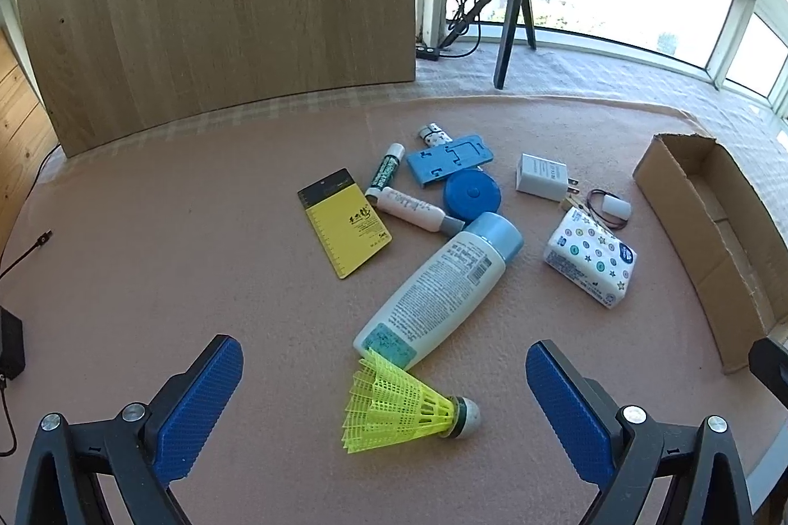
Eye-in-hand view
Input: Scanning this photo from bottom to top, which do you reach first, the tissue pack or the yellow shuttlecock?
Output: the yellow shuttlecock
Input: To drag a selection box from the center of the yellow shuttlecock to the center of the tissue pack in top-origin pixel coordinates, would the y displacement be positive or negative?
Output: negative
Input: Once the picture is rotated 180 degrees, which would have the larger top-origin y pixel value, the white charger or the white lotion bottle located at (433, 286)?
Output: the white charger
Input: Would tapping the tissue pack from the right move it closer to the middle of the image?
Output: yes
Input: To bring the yellow shuttlecock into the middle of the view after focusing on the white charger, should I tell the operator to pan left or right?
Output: left
Input: Cutting a strip off one side of this photo to lose the white charger but keep the yellow shuttlecock, which side should I cut, right or left?
Output: right
